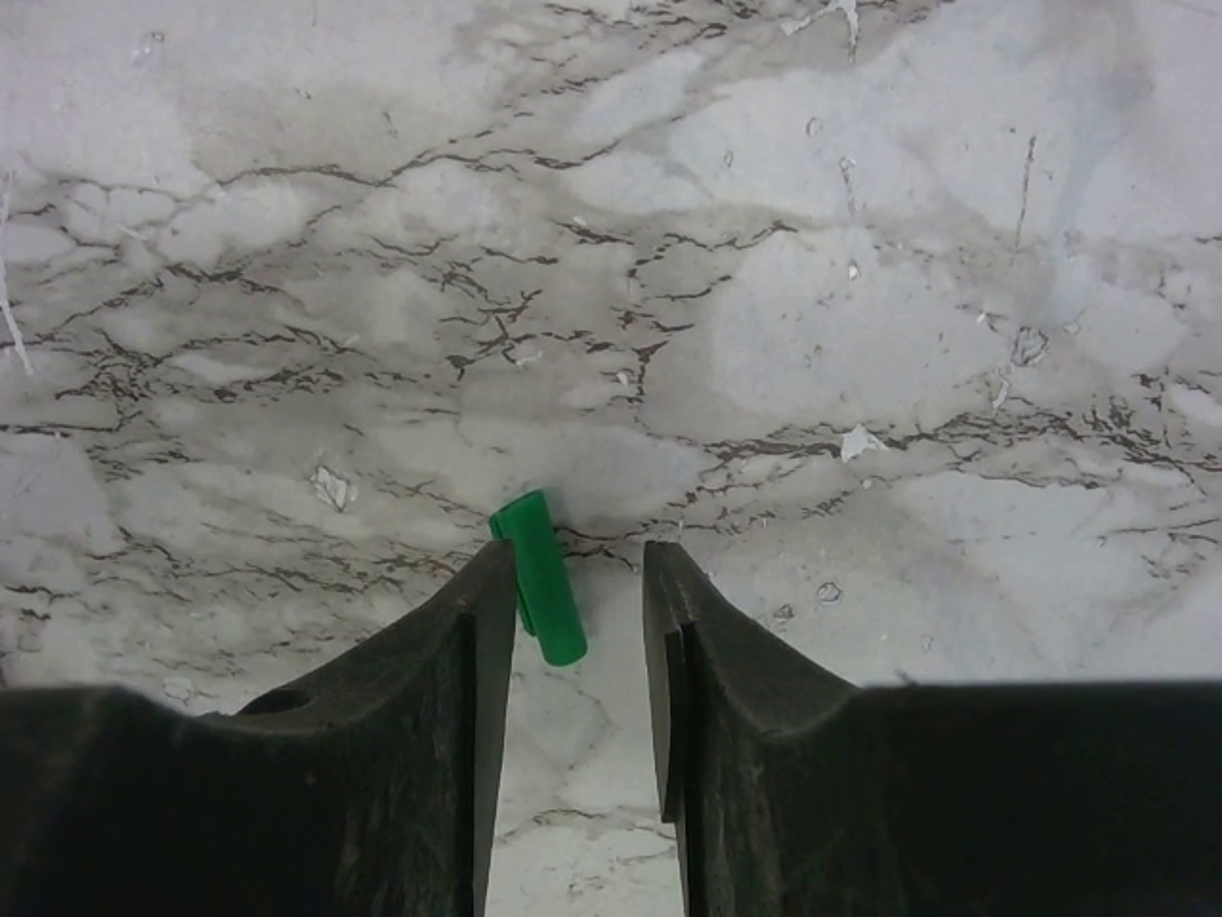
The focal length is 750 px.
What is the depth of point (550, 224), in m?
0.161
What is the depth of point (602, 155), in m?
0.158
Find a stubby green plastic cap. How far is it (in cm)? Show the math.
Position in the image: (524, 524)
Opposite edges: (514, 501), (563, 665)
Apparent span = sqrt((563 - 514)**2 + (665 - 501)**2) = 171 px
Physical span ~ 4.1 cm
Distance = focal length * physical span / apparent span = 750 * 4.1 / 171 = 18.0 cm
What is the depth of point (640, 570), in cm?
18.1
